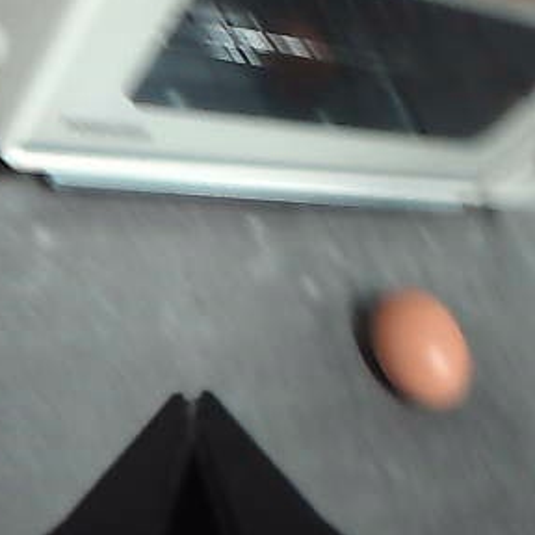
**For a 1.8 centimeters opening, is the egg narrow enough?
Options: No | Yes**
No

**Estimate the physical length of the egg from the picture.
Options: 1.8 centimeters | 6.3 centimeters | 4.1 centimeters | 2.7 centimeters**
6.3 centimeters

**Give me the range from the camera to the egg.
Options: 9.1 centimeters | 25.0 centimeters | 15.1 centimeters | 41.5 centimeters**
41.5 centimeters

